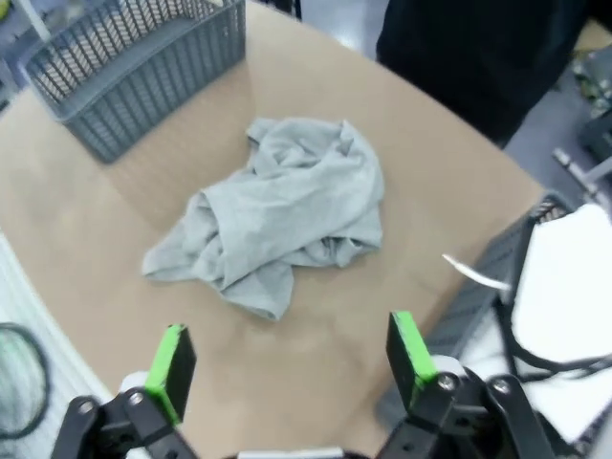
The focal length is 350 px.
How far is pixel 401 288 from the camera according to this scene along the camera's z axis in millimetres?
391

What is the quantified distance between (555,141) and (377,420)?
78.61 inches

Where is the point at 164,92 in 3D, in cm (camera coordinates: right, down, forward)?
(-18.8, -19.5, 41.0)

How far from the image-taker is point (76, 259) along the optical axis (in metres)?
0.382

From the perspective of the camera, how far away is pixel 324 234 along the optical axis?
345mm

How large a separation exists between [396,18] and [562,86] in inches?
83.80

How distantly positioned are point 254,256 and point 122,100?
0.253 meters

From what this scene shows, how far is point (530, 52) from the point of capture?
1.300ft

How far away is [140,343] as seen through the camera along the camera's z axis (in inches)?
14.01

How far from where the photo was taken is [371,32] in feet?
5.688

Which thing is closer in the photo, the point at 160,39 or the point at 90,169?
the point at 90,169

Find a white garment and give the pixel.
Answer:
(568, 307)

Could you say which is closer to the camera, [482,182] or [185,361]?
[185,361]

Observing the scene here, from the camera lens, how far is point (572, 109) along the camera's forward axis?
5.566 feet

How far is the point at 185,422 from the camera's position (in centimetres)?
33.2

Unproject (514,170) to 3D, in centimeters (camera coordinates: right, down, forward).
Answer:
(31.5, -10.2, 45.2)

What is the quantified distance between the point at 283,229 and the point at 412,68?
458 millimetres

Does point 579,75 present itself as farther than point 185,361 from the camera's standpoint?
Yes
